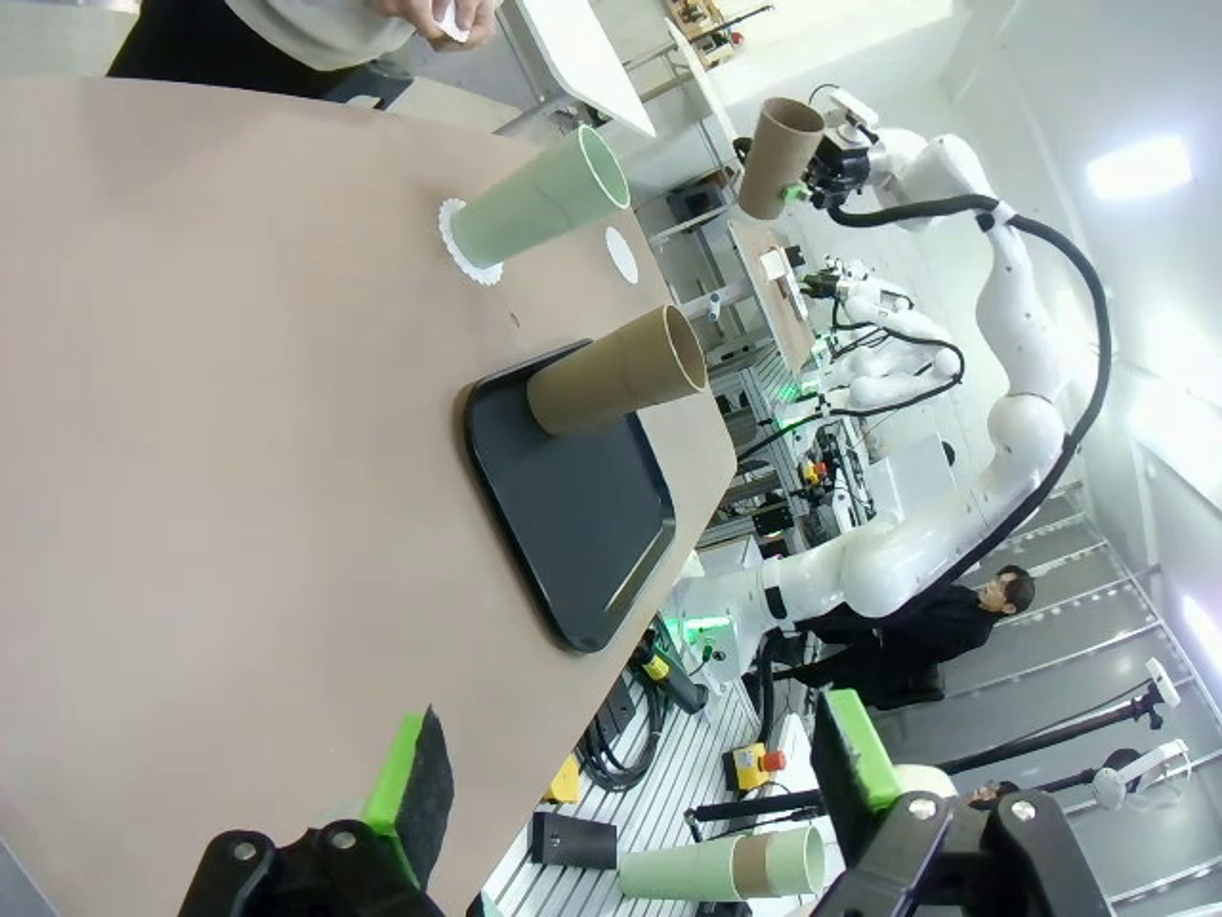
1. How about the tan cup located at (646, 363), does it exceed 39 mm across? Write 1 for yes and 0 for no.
1
